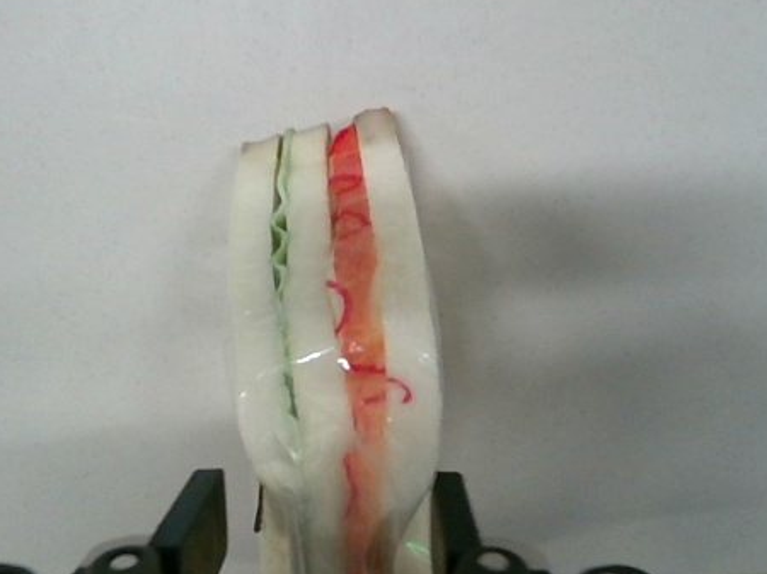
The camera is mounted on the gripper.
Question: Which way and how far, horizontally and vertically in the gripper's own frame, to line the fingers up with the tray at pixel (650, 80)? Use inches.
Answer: The gripper should go 3.5 in to the right and 4.2 in up.

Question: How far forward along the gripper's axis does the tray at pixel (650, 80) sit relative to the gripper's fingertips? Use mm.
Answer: The tray at pixel (650, 80): 42 mm.

